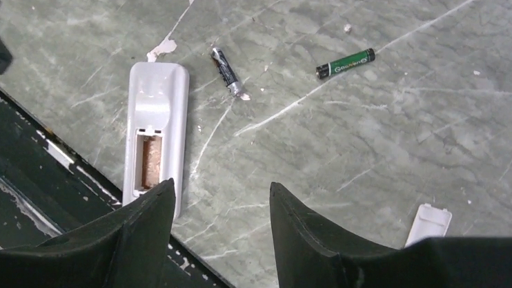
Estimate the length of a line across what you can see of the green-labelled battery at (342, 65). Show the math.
Real size ≈ 4.4 cm
Edges: (317, 74), (375, 54)
Apparent size = √((375 − 317)² + (74 − 54)²) = 61 px
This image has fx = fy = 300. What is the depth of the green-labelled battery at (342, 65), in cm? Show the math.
Distance from the camera = focal length × real size / apparent size = 300 × 4.4 / 61 = 21.6 cm
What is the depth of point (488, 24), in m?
0.215
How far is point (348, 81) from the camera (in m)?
0.233
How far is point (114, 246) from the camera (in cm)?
7.4
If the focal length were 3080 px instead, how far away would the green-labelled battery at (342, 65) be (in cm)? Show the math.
Distance from the camera = focal length × real size / apparent size = 3080 × 4.4 / 61 = 222.2 cm
